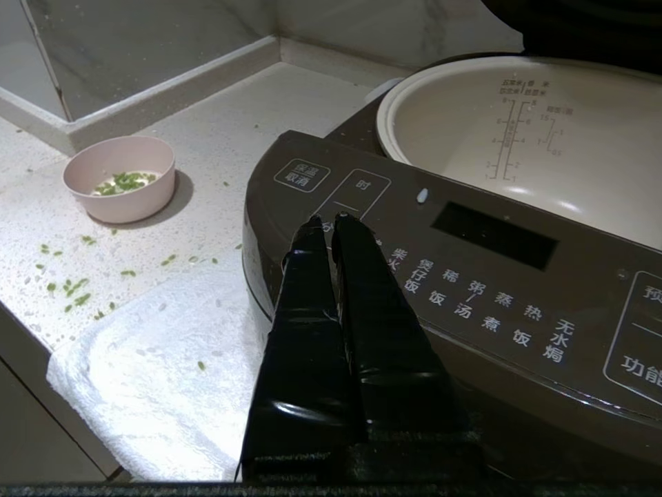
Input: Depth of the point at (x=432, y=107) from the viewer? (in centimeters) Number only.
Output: 35.3
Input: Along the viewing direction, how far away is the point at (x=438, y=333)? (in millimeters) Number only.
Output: 143
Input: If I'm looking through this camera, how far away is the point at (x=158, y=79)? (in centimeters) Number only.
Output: 62.1
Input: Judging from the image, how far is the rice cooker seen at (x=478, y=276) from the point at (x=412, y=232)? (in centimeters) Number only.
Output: 2.9
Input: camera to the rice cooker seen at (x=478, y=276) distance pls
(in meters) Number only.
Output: 0.155
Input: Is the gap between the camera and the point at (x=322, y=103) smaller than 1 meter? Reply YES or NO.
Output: YES
